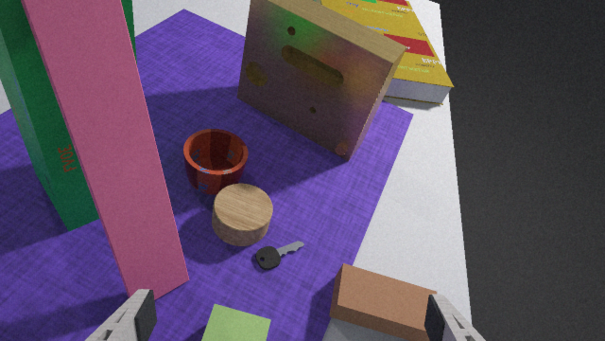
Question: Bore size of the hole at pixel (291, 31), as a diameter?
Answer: 0.8 cm

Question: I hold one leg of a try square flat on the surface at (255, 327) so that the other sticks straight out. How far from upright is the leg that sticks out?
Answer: 0 deg

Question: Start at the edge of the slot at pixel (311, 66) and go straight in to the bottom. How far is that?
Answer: 1.9 cm

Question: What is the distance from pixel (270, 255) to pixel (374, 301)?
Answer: 8.6 cm

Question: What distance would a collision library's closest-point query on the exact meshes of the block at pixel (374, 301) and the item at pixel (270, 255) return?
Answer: 3.5 cm

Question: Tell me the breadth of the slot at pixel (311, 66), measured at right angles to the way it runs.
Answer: 1.8 cm

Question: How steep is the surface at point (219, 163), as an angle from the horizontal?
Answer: 1 deg

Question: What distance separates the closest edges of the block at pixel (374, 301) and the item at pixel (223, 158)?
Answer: 11.2 cm

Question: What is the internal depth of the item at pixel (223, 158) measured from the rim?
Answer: 2.8 cm

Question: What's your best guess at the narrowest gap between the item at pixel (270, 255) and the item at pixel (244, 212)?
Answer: 0.7 cm

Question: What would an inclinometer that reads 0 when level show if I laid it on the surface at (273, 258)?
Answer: 0 deg

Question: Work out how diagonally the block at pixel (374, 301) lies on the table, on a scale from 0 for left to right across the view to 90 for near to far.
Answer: 11 deg

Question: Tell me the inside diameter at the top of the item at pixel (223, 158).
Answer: 4.6 cm

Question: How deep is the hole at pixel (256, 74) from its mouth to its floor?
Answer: 1.1 cm

